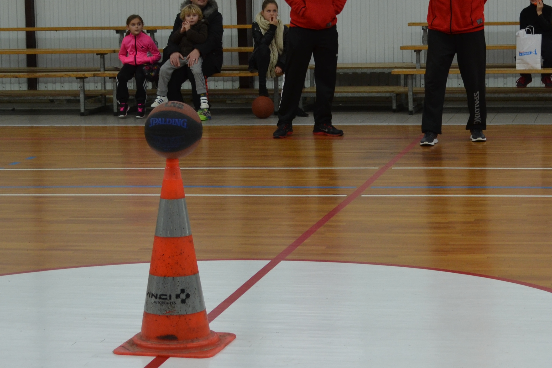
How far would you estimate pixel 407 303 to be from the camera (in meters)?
3.58

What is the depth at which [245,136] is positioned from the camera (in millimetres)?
9303

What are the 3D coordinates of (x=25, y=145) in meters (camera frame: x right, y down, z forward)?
(-2.16, -0.34, 9.13)

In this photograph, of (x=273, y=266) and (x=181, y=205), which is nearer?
(x=181, y=205)

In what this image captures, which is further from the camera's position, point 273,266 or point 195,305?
point 273,266

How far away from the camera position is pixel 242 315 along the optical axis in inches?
137

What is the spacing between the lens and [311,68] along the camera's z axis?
11.9m

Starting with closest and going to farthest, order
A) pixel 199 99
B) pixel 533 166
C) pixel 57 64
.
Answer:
pixel 533 166
pixel 199 99
pixel 57 64

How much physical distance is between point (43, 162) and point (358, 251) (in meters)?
4.13

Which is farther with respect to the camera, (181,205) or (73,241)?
(73,241)

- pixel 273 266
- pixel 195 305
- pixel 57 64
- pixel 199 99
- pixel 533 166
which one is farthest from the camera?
pixel 57 64

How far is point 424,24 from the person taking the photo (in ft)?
38.1

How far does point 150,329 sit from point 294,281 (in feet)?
2.99

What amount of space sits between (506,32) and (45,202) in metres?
7.32

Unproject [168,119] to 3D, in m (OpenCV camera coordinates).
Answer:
(-0.32, -0.20, 3.15)

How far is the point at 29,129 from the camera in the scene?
10555 mm

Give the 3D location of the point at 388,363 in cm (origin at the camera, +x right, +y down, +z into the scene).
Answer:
(32, 51, 293)

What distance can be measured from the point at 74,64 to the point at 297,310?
32.9 ft

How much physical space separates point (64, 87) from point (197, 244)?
340 inches

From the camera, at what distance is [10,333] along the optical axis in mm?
3377

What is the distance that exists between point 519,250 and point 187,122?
191 centimetres

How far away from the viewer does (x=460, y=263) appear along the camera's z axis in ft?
13.8

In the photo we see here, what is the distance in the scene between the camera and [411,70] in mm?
10756
